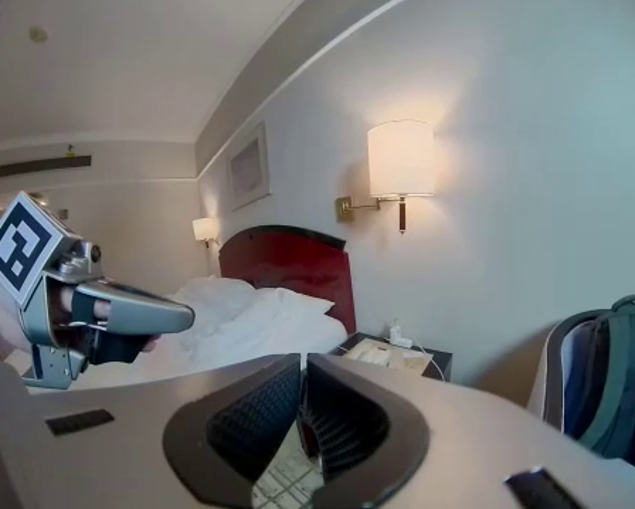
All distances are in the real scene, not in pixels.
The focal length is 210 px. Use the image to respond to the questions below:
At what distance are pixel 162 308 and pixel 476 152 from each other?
38.40 inches

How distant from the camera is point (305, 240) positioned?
1372 millimetres

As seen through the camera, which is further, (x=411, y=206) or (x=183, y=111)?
(x=183, y=111)

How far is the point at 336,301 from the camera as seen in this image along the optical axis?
126.3 centimetres

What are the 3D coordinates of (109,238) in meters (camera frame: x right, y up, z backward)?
(-2.725, 0.180, -2.111)

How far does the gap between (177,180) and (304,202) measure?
2.60 meters

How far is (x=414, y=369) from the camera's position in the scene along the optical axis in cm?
77.7

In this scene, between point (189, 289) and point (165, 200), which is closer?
point (189, 289)

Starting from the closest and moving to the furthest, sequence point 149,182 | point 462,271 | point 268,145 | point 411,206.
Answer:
point 462,271
point 411,206
point 268,145
point 149,182

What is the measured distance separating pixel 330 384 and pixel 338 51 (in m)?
1.48

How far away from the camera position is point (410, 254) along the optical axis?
36.25 inches

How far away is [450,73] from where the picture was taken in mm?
624

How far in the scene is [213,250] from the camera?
2719 millimetres

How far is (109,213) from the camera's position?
6.925 feet

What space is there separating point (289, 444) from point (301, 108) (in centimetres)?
191.9

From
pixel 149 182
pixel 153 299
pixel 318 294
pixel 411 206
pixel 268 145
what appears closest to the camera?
pixel 153 299

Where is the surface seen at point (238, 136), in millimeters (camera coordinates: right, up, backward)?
(-757, 1146, -1833)

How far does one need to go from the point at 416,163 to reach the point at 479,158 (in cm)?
27.5

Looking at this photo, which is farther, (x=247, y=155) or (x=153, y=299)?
(x=247, y=155)

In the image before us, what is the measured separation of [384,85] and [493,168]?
0.61 m

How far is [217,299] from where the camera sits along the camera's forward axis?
4.816 ft

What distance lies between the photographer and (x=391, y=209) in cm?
94.5

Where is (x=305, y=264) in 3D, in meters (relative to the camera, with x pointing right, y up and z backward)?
(-0.079, -0.067, -1.407)
